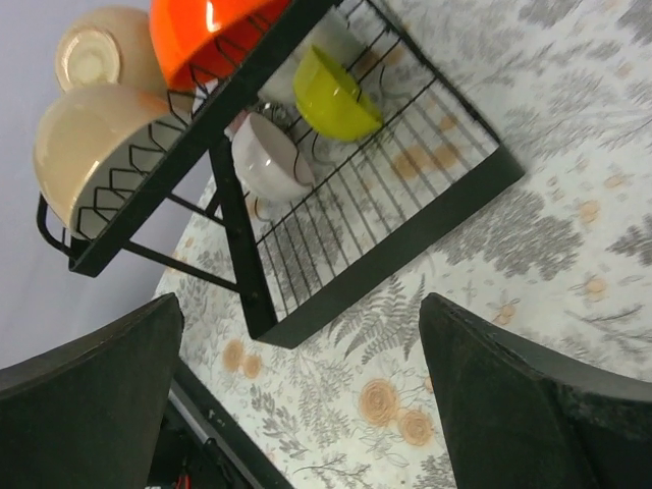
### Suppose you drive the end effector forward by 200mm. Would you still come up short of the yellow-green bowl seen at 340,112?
Yes.

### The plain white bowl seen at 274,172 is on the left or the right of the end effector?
Left.

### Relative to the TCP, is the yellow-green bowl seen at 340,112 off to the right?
Yes.

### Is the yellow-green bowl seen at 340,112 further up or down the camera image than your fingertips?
Up.

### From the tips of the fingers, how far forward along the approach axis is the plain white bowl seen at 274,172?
About 280mm.

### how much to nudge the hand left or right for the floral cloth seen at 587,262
Right by 204mm.

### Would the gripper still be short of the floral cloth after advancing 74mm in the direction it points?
Yes.

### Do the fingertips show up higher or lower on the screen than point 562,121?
Lower.

